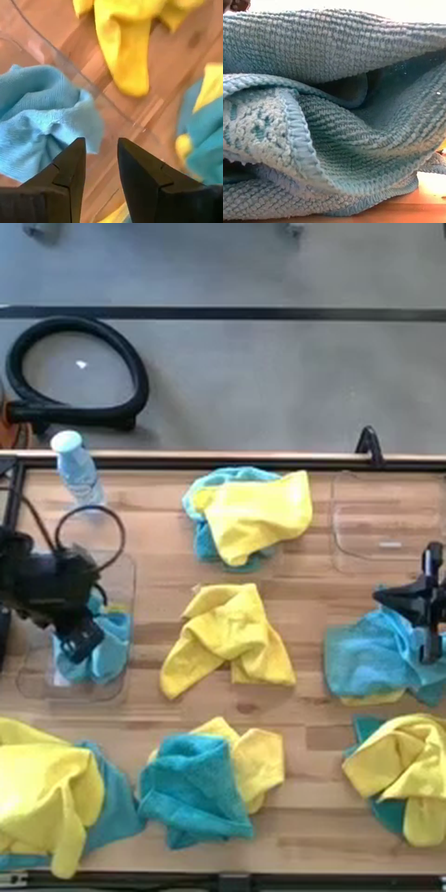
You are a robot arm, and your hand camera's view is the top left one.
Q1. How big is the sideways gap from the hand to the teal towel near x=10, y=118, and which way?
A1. 94 mm to the left

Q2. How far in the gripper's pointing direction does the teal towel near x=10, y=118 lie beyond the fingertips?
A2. 111 mm

